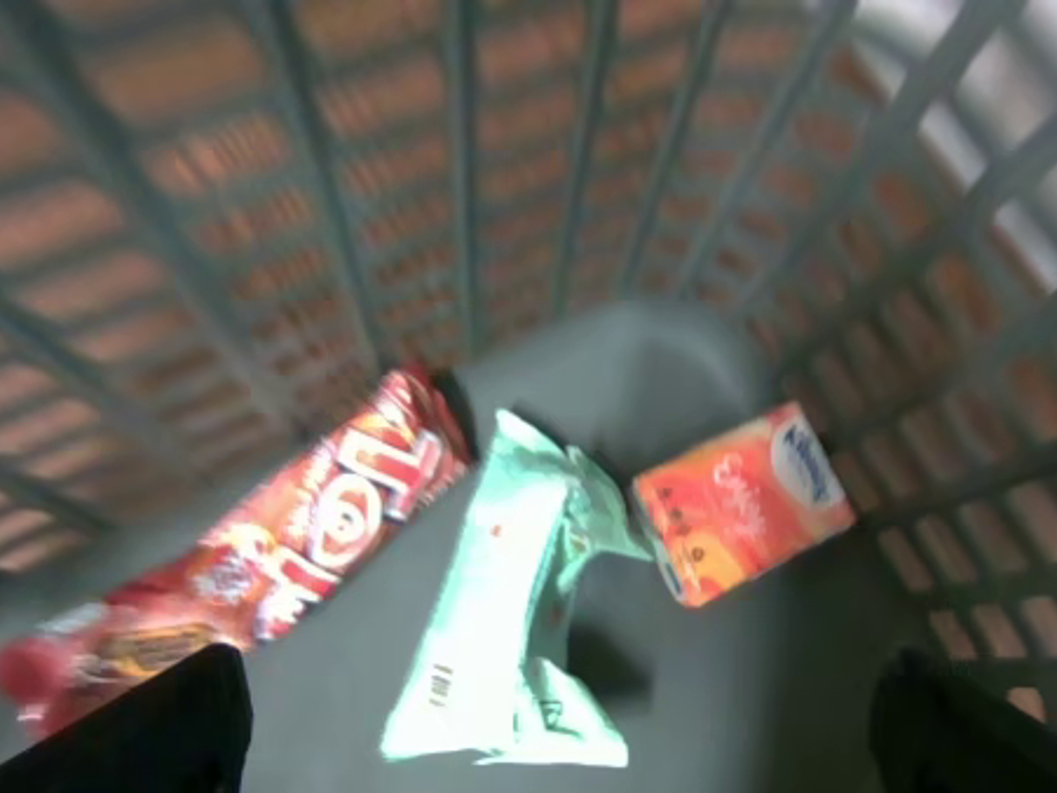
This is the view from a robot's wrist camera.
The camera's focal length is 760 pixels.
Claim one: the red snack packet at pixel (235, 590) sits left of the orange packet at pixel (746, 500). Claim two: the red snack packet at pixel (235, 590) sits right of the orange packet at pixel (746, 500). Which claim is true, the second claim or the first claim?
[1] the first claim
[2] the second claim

1

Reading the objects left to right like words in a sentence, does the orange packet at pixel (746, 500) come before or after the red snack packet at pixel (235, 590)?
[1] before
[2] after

2

